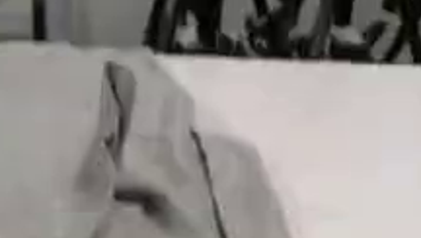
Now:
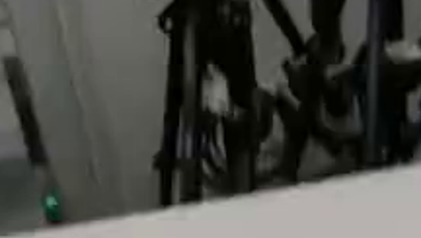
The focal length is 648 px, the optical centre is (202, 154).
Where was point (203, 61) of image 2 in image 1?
[183, 3]
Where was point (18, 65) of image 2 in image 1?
out of view
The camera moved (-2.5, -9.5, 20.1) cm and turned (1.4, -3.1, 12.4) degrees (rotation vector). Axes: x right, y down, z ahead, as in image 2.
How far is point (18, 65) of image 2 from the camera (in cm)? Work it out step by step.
Match in image 1: out of view, so can't triangulate
Estimated depth ≈ 61.2 cm
